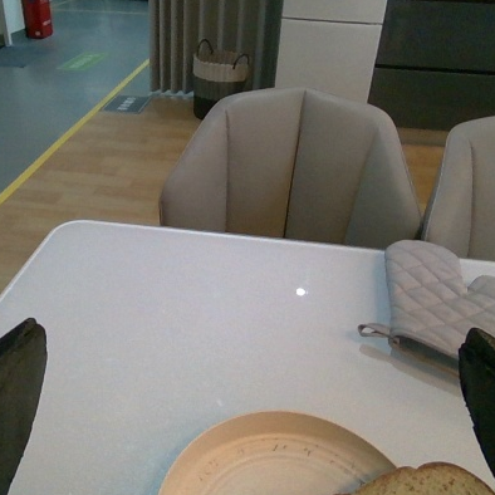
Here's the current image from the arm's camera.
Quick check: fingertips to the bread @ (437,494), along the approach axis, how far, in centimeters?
15.6 cm.
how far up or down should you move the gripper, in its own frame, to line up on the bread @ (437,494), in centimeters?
Down by 29.8 cm.
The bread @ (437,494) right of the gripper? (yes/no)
Yes.
